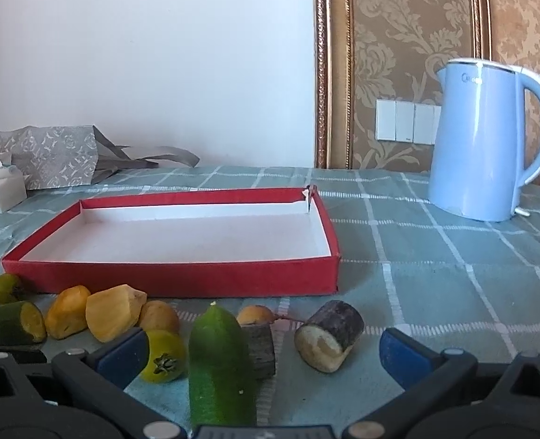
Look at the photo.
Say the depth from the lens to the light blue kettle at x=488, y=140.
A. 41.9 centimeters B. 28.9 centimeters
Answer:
A. 41.9 centimeters
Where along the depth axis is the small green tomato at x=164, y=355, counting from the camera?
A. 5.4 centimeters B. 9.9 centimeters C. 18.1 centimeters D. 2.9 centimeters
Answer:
C. 18.1 centimeters
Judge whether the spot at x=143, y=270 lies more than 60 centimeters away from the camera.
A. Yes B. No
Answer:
B. No
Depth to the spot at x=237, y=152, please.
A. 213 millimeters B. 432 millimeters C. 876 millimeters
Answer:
C. 876 millimeters
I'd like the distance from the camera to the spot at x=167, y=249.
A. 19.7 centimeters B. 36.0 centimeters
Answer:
B. 36.0 centimeters
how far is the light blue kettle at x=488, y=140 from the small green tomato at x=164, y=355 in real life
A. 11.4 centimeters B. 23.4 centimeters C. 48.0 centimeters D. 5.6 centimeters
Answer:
C. 48.0 centimeters
